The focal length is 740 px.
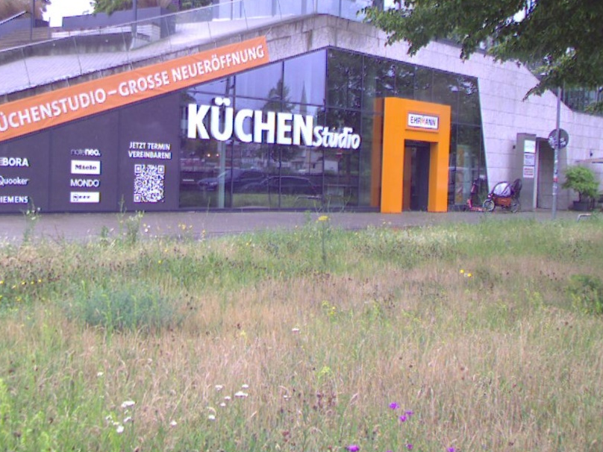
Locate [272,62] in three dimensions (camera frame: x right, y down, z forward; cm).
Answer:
(-91, -486, 2279)

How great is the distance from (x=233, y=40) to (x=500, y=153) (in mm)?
16411

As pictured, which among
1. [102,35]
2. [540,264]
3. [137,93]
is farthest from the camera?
[102,35]

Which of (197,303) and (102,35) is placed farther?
(102,35)

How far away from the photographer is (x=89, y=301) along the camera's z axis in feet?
19.6

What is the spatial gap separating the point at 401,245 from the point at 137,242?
4.26 meters

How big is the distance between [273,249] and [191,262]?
8.91ft

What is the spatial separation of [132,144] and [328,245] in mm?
9239

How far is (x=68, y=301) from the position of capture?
19.2 feet

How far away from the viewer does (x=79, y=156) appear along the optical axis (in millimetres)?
18213

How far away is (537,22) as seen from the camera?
27.4 ft

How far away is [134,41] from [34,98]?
519 centimetres

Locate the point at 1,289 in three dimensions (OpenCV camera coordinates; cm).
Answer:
(-279, 58, 660)

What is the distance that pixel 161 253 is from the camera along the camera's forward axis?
28.2 ft

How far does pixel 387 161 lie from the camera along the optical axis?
2722 centimetres

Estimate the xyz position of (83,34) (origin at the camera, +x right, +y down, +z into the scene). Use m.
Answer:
(-6.71, -5.68, 21.99)

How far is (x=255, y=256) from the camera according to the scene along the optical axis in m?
9.63

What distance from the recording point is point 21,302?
628 centimetres

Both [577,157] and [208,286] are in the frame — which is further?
[577,157]

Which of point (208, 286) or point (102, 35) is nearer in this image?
point (208, 286)

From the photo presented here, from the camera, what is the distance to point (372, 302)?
751 centimetres

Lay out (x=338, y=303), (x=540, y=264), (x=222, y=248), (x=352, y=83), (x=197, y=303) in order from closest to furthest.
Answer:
(x=197, y=303) → (x=338, y=303) → (x=222, y=248) → (x=540, y=264) → (x=352, y=83)

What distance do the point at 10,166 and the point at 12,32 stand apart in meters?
12.4
